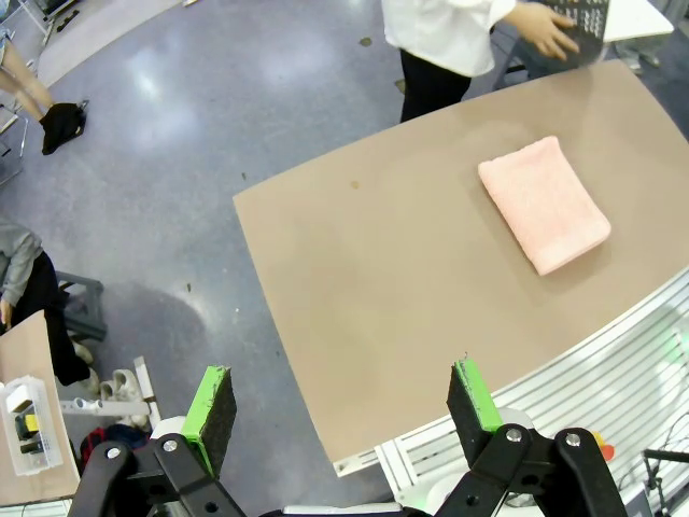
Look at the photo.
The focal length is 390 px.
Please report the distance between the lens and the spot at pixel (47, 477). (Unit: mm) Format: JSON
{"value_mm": 816}
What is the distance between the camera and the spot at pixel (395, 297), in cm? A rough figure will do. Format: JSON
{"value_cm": 73}
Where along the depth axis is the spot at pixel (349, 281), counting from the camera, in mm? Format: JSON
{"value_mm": 754}
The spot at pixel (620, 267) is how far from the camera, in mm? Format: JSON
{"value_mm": 688}
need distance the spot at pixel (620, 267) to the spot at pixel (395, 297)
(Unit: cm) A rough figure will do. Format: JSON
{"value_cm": 50}
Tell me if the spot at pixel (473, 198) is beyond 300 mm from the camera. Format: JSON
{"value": true}
